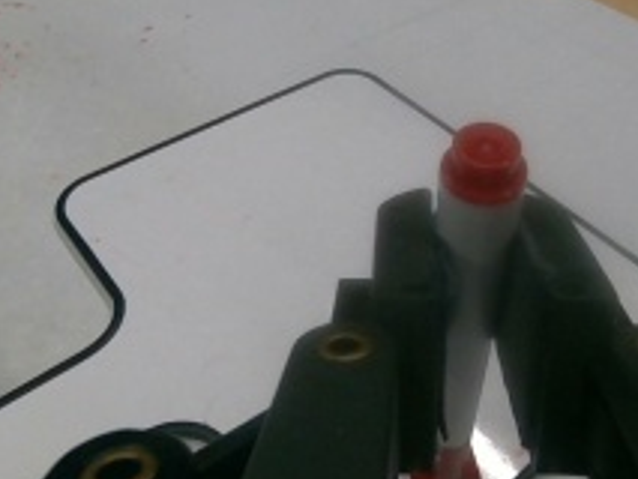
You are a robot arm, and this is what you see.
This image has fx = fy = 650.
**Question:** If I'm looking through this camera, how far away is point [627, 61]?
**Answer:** Approx. 0.337m.

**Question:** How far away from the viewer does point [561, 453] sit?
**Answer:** Approx. 0.078m.

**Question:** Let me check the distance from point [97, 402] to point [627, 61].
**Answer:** Approx. 0.306m.

